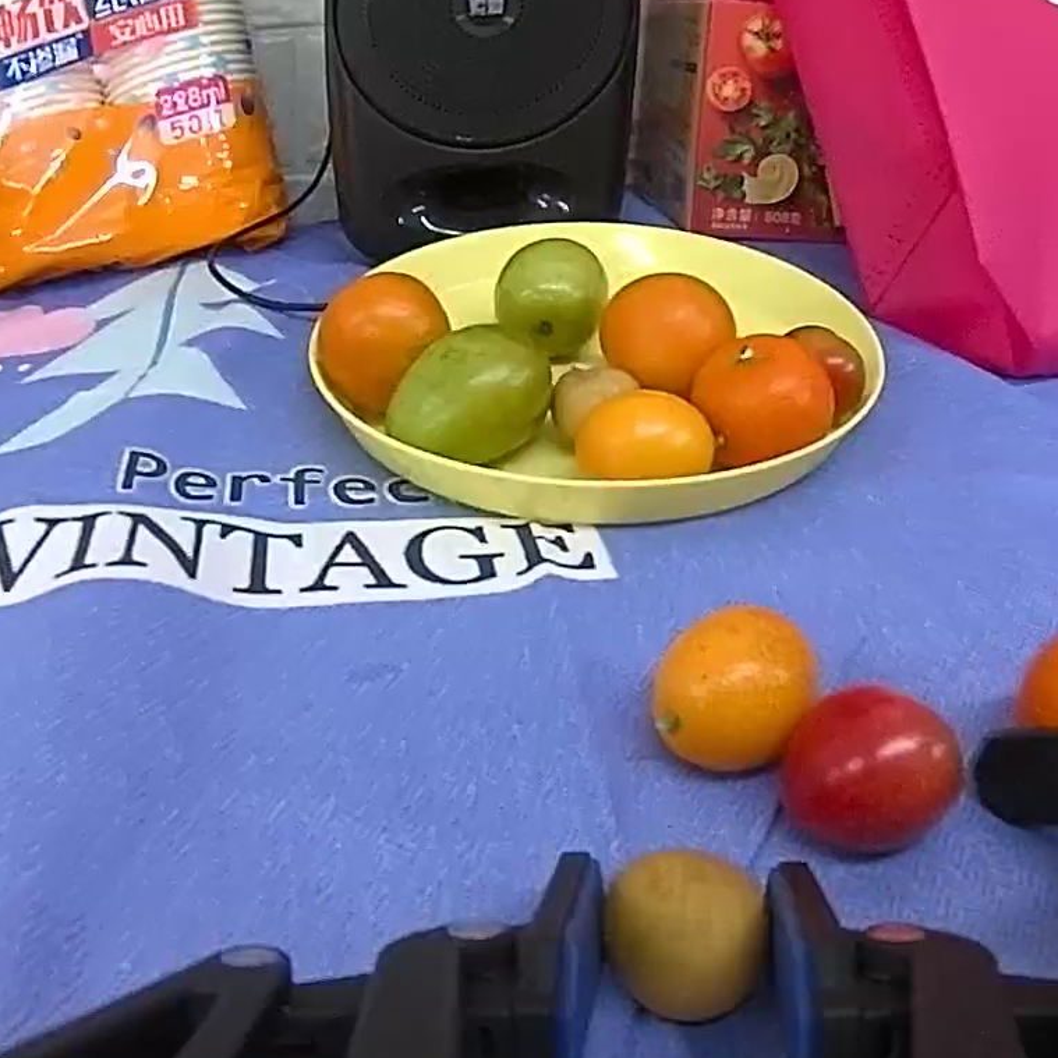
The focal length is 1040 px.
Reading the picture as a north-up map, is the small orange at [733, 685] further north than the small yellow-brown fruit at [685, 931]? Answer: yes
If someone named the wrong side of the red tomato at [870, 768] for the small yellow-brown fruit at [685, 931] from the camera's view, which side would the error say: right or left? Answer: right
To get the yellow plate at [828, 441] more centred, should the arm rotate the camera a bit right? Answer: yes
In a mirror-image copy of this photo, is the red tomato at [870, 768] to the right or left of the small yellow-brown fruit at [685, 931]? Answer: left
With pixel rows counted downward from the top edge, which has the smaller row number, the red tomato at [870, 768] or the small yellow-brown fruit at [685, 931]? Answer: the red tomato
